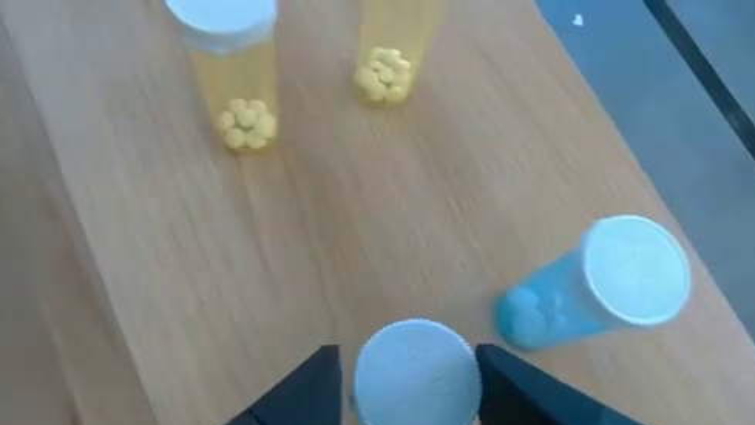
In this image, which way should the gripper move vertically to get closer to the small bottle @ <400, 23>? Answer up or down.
Up.
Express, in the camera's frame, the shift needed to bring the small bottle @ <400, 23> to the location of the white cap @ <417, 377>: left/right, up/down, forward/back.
Right: 1 millimeter; down: 96 millimeters; back: 46 millimeters.
